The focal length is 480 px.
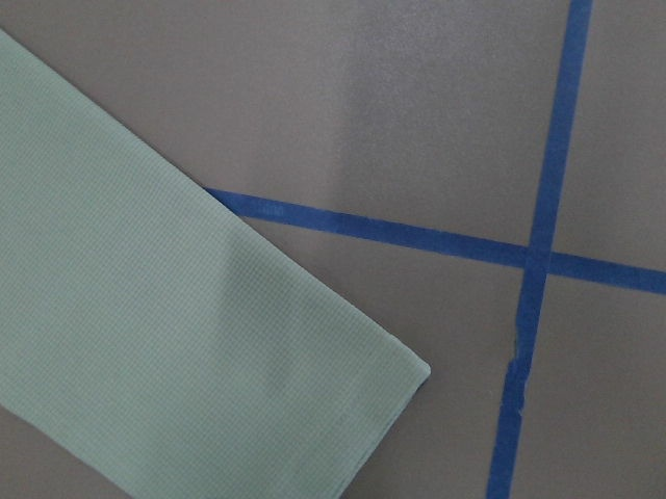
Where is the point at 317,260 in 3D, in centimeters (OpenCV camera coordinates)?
(-0.8, 0.6, 22.0)

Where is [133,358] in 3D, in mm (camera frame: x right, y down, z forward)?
(-92, 51, 221)

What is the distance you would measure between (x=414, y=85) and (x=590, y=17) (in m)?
0.087

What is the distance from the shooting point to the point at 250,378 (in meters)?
0.218

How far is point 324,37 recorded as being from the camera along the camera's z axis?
0.228 meters

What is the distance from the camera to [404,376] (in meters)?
0.211

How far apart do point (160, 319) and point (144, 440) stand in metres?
0.055

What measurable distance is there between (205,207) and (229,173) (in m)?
0.020

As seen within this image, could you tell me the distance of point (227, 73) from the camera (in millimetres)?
229

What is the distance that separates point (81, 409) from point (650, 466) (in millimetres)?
253

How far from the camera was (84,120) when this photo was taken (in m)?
0.231

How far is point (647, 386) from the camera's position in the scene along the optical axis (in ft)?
0.680

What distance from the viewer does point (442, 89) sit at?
0.222 meters

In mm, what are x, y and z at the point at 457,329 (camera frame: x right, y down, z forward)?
(55, 36, 214)

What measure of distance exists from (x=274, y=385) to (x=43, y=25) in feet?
0.685

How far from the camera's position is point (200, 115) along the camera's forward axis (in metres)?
0.228

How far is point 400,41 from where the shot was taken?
22.6 cm

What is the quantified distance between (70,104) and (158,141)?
0.048 metres
